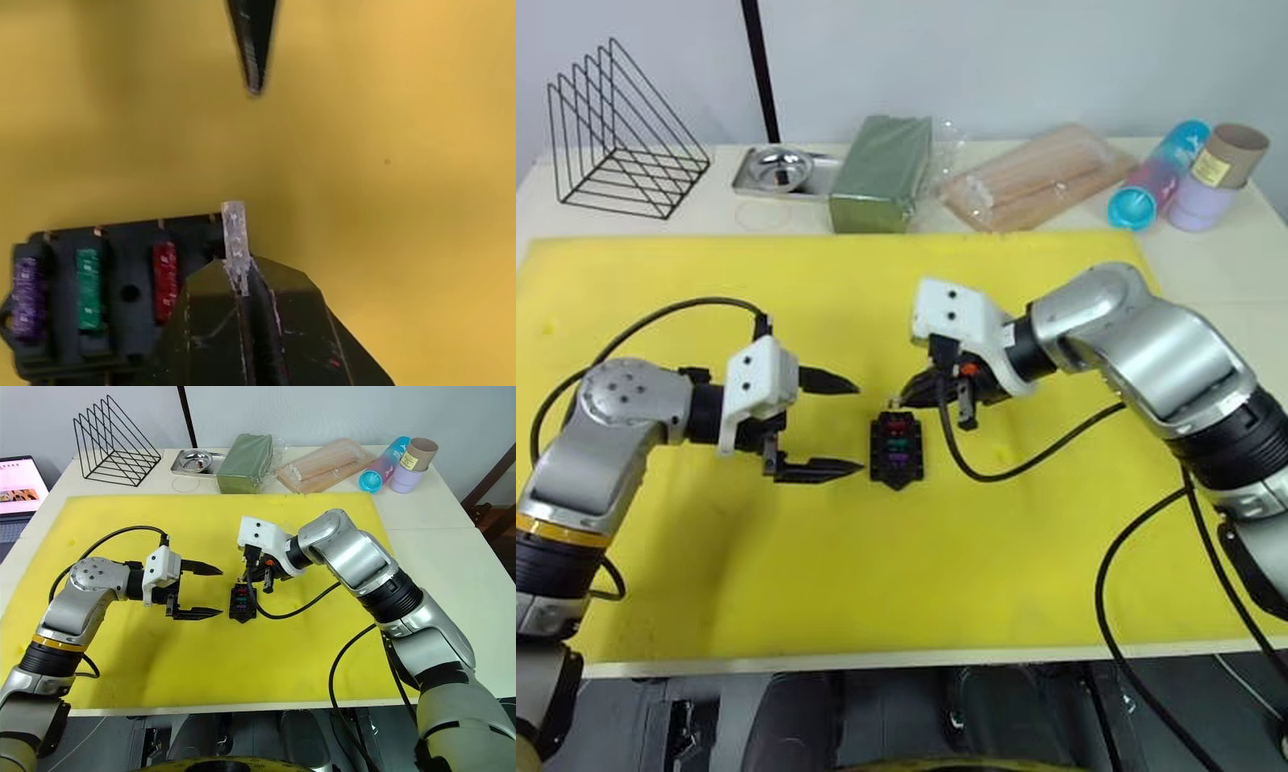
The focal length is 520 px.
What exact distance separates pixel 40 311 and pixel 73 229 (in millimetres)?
26

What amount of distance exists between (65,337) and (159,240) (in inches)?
1.43

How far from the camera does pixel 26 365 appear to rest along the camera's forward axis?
0.126 m

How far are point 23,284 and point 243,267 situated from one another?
0.069m

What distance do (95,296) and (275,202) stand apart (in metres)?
0.062

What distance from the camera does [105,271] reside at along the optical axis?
0.452ft

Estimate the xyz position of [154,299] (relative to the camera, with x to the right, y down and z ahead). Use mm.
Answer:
(-28, 29, 137)

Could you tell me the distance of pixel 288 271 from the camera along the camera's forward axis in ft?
0.283

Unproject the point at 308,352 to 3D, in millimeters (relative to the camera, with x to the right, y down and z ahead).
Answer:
(6, 21, 67)

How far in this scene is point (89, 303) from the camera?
13.0 cm

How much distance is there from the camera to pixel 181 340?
6.8 cm

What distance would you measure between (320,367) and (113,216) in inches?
4.02

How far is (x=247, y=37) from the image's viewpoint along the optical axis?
4.61 inches

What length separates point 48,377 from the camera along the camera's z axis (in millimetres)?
128

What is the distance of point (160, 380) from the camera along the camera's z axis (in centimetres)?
6.3

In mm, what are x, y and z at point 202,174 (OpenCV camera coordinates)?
(-18, -6, 161)

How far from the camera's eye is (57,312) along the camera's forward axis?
0.433ft
